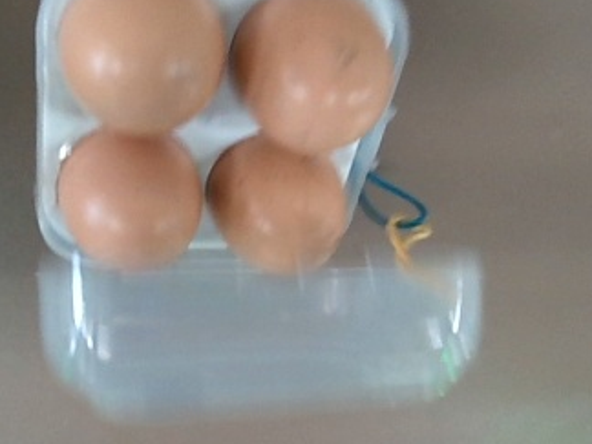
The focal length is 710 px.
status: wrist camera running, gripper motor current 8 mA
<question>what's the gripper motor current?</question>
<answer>the gripper motor current is 8 mA.</answer>
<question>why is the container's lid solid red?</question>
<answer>it's not red, it's clear</answer>
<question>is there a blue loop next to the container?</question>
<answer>yes, there is</answer>
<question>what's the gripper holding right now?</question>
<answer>nothing that i can see</answer>
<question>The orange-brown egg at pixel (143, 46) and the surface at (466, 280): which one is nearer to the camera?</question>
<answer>The orange-brown egg at pixel (143, 46).</answer>
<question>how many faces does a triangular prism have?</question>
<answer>five faces</answer>
